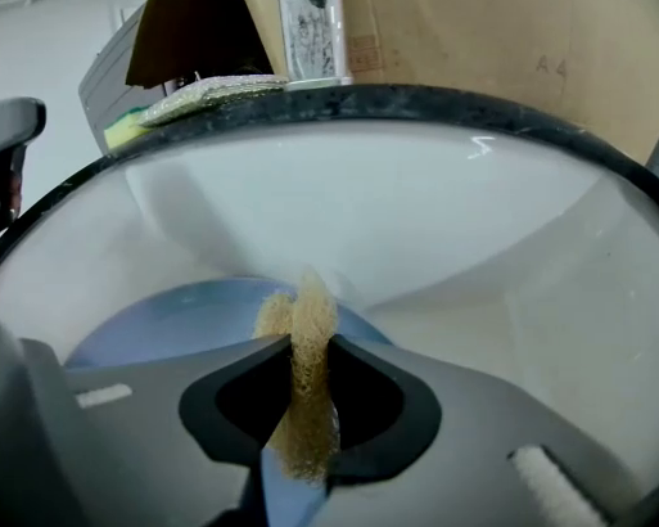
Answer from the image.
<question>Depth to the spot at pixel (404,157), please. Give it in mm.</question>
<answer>about 79 mm</answer>
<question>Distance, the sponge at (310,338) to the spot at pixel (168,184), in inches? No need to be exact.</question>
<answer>about 7 in</answer>
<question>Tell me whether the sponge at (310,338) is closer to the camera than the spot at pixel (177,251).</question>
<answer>yes</answer>
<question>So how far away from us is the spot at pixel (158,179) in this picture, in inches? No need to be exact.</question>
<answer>about 5 in</answer>
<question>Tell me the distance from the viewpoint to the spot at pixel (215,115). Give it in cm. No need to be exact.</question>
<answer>about 8 cm</answer>
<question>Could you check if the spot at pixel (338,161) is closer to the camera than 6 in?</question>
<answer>yes</answer>
